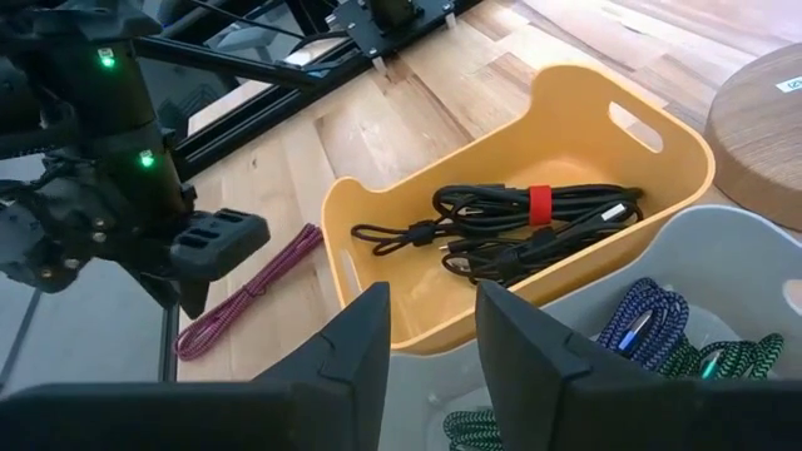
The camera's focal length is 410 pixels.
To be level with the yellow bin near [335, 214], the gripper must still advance 171 mm.
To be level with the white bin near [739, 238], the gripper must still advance 65 mm.
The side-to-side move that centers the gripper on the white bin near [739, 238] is 137 mm to the right.
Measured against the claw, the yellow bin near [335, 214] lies left.
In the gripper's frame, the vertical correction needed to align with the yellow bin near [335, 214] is 35 mm down.
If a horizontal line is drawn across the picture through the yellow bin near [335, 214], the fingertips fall below it.
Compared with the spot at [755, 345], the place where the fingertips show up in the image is higher.
